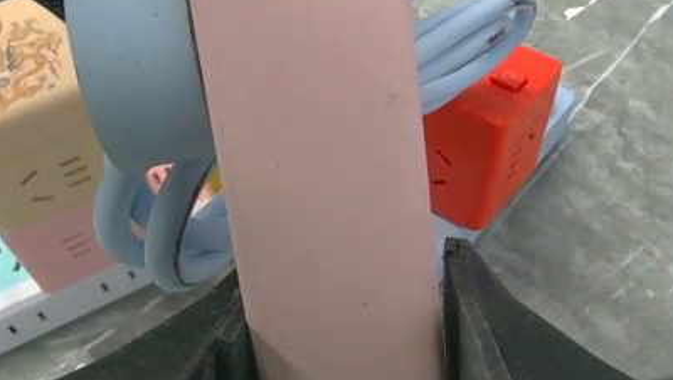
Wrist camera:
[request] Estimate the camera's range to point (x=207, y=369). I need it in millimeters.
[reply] About 84 millimeters
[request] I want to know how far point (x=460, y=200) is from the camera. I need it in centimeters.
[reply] About 34.8 centimeters
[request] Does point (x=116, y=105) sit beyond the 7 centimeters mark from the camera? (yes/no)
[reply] Yes
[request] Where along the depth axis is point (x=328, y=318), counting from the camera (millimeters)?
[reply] About 98 millimeters
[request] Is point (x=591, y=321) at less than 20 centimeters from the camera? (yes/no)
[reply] No
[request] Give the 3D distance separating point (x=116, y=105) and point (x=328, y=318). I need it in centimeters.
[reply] About 4.0 centimeters
